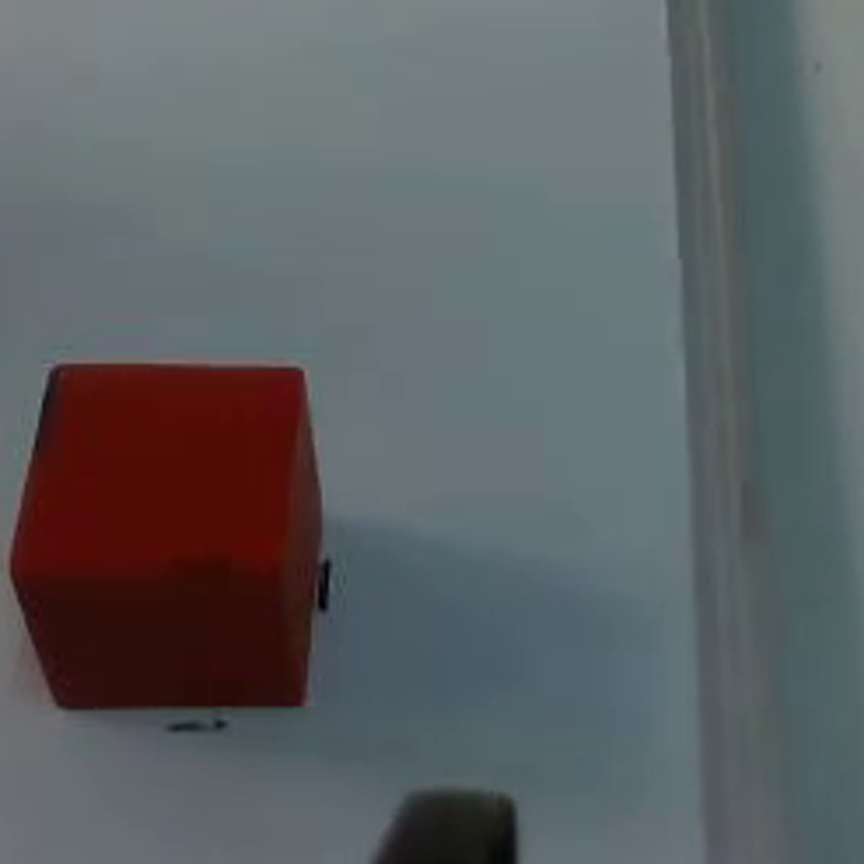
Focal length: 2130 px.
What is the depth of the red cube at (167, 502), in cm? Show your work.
Real size ≈ 6.8 cm
Edges: (167, 365), (167, 708)
Size in the image = 708 − 365 = 343 px
Depth = focal length × real size / size in the image = 2130 × 6.8 / 343 = 42.2 cm
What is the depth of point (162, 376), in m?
0.415
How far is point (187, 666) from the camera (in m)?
0.411
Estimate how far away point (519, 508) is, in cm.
45.9
